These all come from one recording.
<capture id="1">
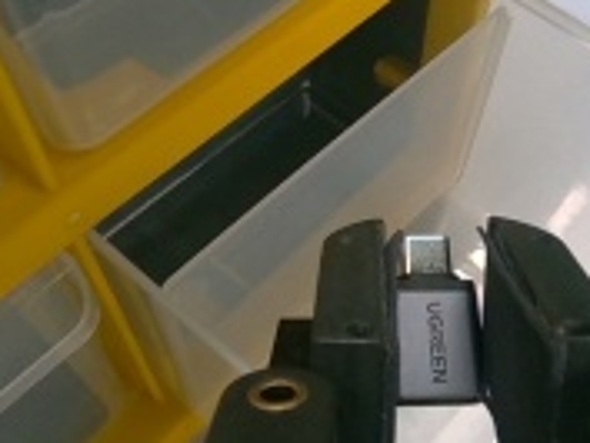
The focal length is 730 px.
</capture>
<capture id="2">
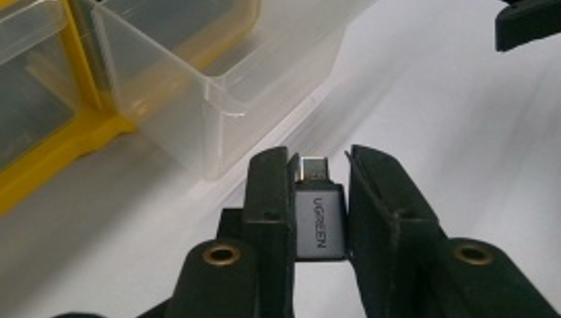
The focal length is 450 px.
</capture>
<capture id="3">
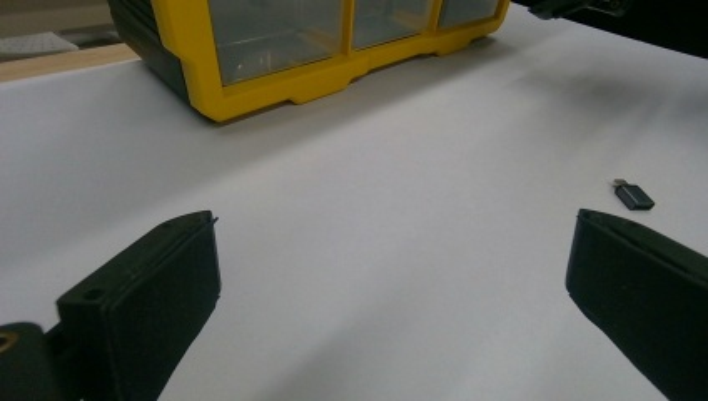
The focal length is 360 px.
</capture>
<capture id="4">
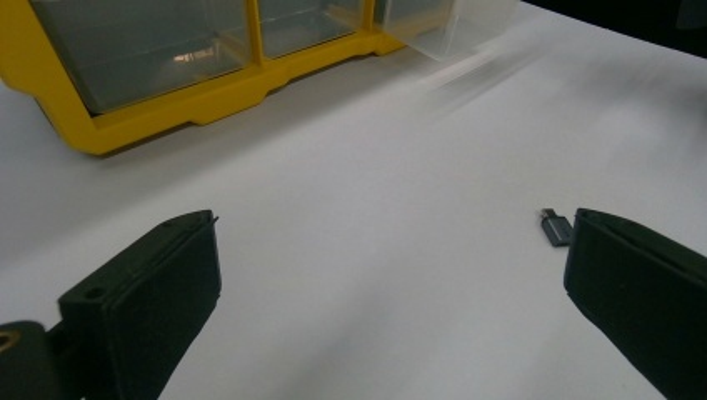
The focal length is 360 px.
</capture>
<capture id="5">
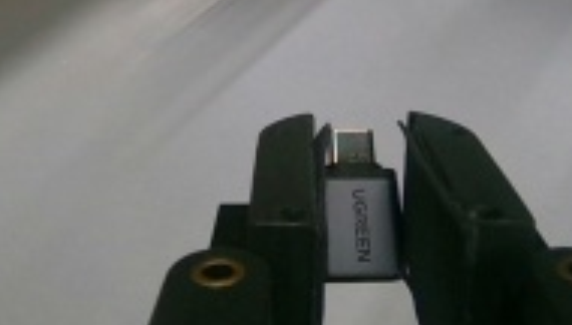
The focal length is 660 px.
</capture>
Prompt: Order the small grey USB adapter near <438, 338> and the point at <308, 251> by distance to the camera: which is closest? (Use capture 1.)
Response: small grey USB adapter near <438, 338>

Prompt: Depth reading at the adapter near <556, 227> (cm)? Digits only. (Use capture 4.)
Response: 21.1

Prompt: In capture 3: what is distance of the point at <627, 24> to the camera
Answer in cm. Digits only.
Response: 55.4

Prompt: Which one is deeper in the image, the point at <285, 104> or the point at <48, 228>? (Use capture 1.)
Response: point at <285, 104>

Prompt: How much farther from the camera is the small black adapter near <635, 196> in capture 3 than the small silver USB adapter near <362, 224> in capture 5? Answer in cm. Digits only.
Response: 14.6

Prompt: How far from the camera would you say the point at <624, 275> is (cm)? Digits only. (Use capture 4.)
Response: 7.4

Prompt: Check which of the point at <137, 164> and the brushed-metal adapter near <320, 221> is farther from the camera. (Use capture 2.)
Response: point at <137, 164>

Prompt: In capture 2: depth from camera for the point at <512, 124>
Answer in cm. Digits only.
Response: 31.2

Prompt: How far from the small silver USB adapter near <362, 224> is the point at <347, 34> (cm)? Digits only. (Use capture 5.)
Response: 19.0

